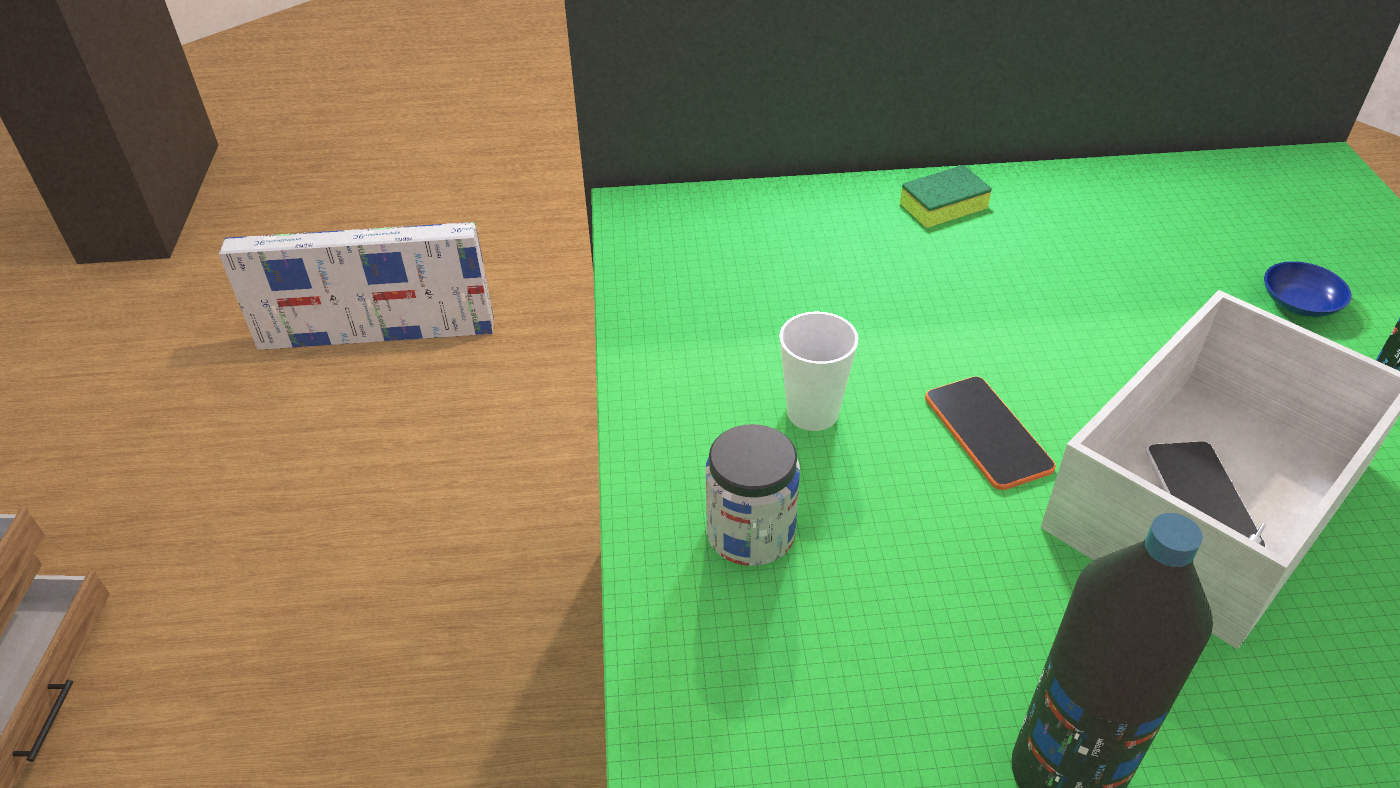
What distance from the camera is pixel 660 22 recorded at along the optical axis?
1.359m

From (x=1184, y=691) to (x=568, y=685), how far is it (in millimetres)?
1090

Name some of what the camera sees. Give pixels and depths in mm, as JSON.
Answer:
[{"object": "bowl", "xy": [1306, 289], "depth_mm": 1316}, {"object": "sponge", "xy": [945, 196], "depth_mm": 1418}]

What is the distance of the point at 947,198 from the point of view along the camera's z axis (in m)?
1.415

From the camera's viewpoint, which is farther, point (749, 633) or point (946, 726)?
point (749, 633)

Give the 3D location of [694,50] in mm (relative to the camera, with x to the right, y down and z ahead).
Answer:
(-7, -436, 1389)

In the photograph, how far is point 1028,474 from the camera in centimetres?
110.8

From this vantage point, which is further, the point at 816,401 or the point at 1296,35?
the point at 1296,35

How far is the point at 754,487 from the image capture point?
96.3 centimetres

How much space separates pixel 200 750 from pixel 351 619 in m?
0.304

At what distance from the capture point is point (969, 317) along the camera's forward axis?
129.6 centimetres

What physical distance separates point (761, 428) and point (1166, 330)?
0.562 meters

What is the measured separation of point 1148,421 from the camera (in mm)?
1161

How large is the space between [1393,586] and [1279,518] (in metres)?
0.110

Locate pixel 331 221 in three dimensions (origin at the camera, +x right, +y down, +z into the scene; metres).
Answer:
(-0.926, -0.433, 2.747)

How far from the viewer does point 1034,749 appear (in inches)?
32.93

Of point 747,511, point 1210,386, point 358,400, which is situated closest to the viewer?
point 747,511

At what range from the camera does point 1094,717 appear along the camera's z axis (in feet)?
2.482
